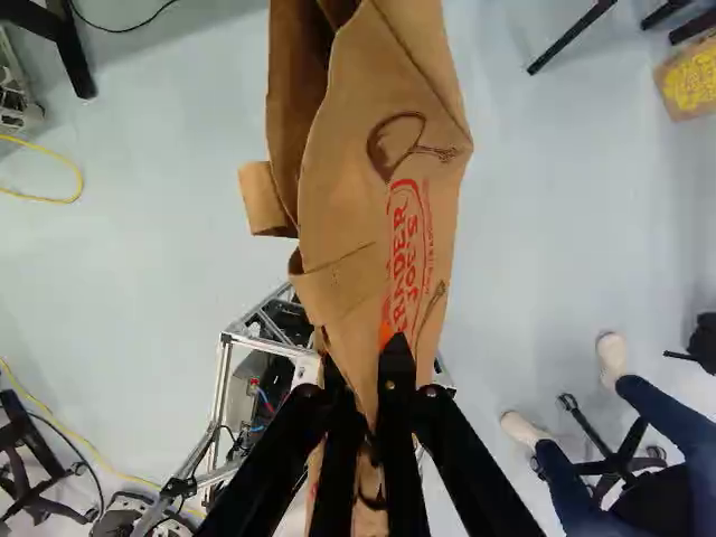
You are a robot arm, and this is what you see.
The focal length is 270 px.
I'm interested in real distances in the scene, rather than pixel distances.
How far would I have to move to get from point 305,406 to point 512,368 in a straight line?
1333mm.

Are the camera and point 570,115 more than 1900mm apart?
No.

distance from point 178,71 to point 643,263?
1987mm.

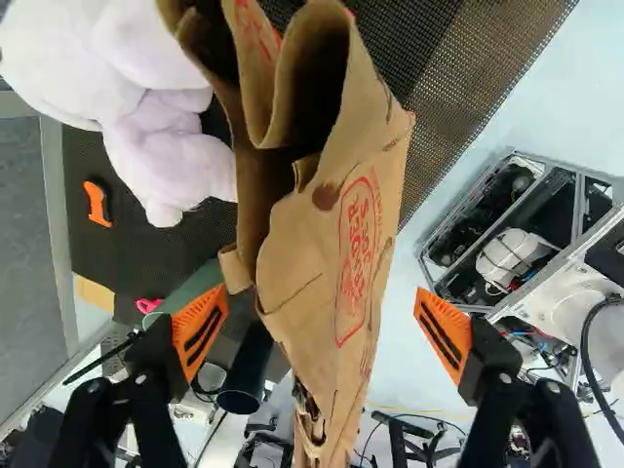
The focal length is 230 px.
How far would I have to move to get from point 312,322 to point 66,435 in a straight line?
111mm.

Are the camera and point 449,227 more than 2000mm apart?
No.

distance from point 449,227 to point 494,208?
175mm.

